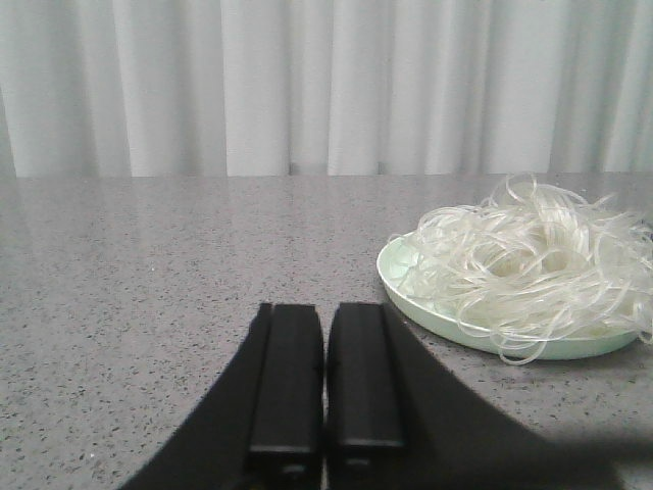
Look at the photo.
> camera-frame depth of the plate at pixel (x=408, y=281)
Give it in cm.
Roughly 34.8cm from the viewpoint.
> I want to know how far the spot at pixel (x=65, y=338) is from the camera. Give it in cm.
31.3cm, roughly.
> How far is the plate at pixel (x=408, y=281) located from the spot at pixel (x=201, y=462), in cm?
Estimated: 29.3cm.
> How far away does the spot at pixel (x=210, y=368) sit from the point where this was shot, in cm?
I'd say 28.1cm.
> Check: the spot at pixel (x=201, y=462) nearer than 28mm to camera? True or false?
False.
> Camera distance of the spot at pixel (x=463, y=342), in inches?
It's 11.6in away.
